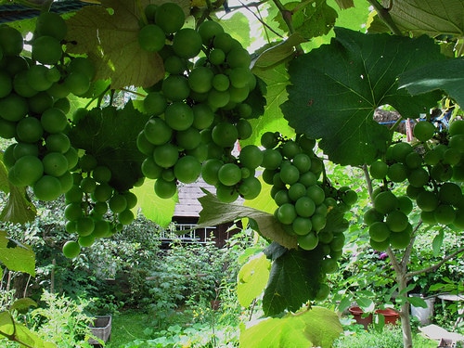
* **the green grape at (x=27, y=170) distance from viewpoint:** 43.5 cm
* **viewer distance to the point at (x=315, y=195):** 51.7 cm
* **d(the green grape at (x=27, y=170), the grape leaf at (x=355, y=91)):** 25.7 cm
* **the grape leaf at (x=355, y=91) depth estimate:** 55.5 cm
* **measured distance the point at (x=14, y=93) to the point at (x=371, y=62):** 26.6 cm
